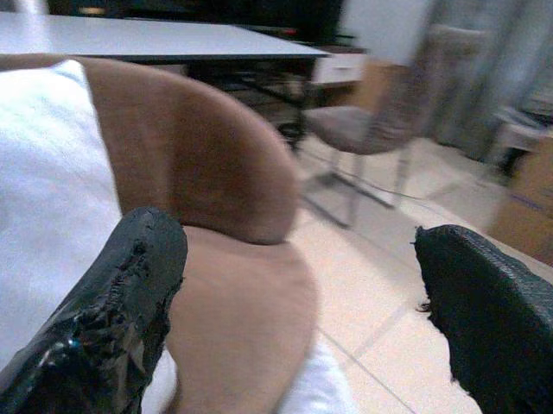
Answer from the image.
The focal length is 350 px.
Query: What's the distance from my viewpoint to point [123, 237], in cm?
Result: 7.5 centimetres.
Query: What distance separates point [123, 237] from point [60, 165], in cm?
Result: 27.7 centimetres.
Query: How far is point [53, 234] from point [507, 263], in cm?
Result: 31.7 centimetres.
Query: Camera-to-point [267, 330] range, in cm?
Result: 61.8 centimetres.
